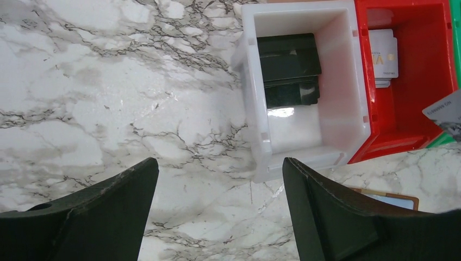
For the white VIP credit card near [442, 111], what's the left/right correction for the gripper (mm)? Format: JSON Use signs: + is right.
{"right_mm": 204}

Along the gripper's forward direction, how far do the fingertips have left to the white VIP credit card near [442, 111] (mm)? Format: JSON
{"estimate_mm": 72}

